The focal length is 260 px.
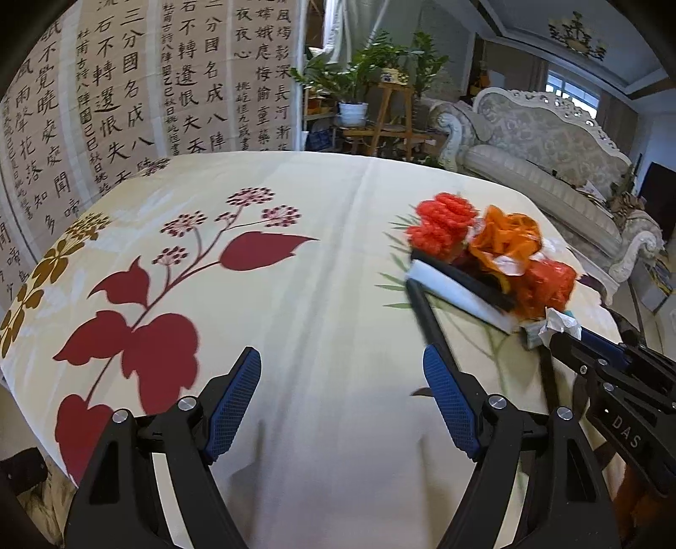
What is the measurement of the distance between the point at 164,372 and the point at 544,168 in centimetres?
237.7

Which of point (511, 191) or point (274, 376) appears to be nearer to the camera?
point (274, 376)

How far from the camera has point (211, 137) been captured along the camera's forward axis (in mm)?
794

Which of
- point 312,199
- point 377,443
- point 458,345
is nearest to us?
point 377,443

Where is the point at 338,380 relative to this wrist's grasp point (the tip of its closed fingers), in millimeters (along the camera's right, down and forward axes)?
(-2, 20, 10)

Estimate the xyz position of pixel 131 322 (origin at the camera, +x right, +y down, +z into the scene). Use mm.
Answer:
(-161, 29, 149)

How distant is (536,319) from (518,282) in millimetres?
41

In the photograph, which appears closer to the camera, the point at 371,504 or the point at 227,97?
the point at 371,504

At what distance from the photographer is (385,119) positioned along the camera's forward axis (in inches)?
47.87

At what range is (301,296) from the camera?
183 mm

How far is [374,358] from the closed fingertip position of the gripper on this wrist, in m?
0.032

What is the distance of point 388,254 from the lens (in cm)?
22.5

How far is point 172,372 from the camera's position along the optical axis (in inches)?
5.12

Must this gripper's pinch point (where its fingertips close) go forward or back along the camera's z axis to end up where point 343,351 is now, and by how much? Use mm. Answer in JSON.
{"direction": "forward", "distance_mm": 24}

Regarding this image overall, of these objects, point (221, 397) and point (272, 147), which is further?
point (272, 147)

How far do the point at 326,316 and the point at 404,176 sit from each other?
0.959ft

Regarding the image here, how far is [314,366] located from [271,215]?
0.574 feet

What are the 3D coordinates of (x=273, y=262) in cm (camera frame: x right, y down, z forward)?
(-5.5, -1.8, 20.7)

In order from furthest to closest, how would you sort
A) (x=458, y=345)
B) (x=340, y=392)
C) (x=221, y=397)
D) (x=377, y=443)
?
(x=458, y=345)
(x=340, y=392)
(x=377, y=443)
(x=221, y=397)

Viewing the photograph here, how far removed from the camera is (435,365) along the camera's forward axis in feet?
0.329

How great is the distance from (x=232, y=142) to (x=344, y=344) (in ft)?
3.416

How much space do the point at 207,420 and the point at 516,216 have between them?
24.4cm

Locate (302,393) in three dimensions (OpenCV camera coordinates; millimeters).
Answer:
(-21, 61, 133)

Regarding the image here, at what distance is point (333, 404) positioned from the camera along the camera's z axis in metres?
0.131

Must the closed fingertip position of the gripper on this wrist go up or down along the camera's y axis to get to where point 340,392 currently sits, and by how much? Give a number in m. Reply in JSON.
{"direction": "down", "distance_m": 0.026}

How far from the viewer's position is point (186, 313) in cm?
16.3

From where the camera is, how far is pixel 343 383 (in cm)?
14.0
